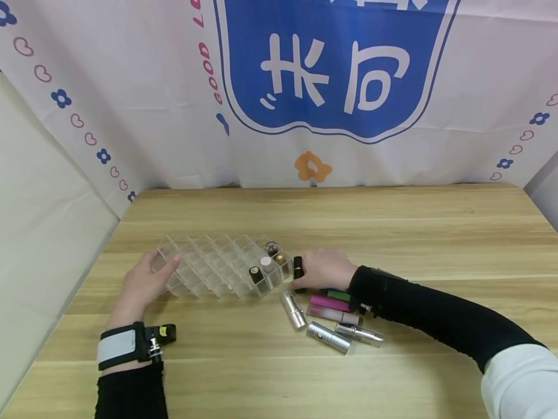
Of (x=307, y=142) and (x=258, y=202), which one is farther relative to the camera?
(x=258, y=202)

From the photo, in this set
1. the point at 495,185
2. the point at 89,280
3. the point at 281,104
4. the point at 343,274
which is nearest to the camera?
the point at 343,274

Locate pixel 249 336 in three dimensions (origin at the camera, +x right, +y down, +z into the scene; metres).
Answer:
(-0.048, 0.237, 0.482)

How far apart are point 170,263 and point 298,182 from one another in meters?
0.36

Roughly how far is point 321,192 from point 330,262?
0.30 meters

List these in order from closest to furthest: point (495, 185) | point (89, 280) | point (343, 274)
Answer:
1. point (343, 274)
2. point (89, 280)
3. point (495, 185)

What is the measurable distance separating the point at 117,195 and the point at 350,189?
0.56 m

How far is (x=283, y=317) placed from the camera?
495 mm

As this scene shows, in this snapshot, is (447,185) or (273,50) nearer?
(273,50)

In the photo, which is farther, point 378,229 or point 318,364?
point 378,229

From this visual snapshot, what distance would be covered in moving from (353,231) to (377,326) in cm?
22.4

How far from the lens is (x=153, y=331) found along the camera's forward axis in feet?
1.49

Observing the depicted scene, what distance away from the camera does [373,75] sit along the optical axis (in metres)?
0.48

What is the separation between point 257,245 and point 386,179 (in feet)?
1.25

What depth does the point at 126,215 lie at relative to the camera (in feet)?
2.38

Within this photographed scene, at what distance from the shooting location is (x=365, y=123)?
21.72 inches

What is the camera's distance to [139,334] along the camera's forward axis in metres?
0.43

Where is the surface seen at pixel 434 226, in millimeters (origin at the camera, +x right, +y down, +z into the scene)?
(355, 42, 596)

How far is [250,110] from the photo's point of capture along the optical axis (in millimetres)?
546

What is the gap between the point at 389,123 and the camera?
21.85 inches

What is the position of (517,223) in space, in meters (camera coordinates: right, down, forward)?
(0.555, 0.036, 0.580)

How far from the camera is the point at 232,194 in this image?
75.3 cm

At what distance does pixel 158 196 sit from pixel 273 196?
29.8 centimetres
